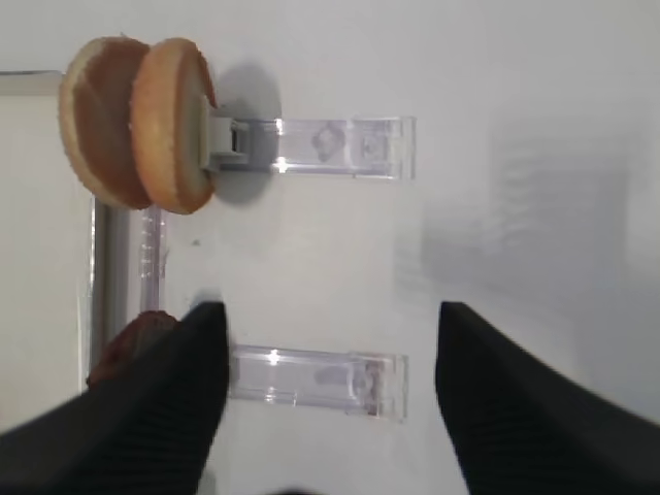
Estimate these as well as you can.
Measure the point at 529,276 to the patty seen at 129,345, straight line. The point at 529,276 and the patty seen at 129,345 sit about 8.9 inches from each other.
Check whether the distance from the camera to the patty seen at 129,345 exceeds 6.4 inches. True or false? True
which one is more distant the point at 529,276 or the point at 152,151 Depth comparison of the point at 529,276 and the point at 152,151: the farther is the point at 529,276.
